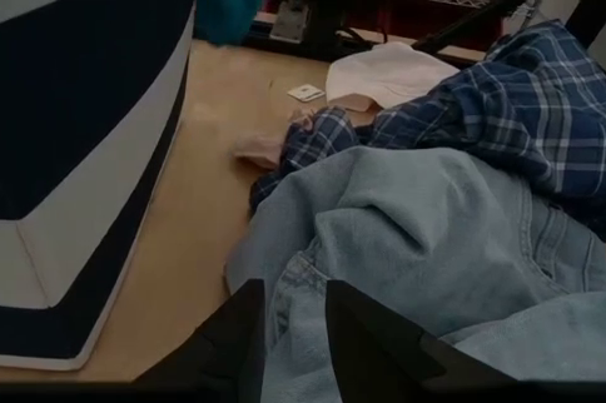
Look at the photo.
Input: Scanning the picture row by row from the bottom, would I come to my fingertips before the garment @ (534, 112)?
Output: yes
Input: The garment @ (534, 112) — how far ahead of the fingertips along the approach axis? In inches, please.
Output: 8.7
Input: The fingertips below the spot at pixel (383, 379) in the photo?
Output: no
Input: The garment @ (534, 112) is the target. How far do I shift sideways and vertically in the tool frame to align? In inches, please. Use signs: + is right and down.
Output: [+7.8, -1.4]
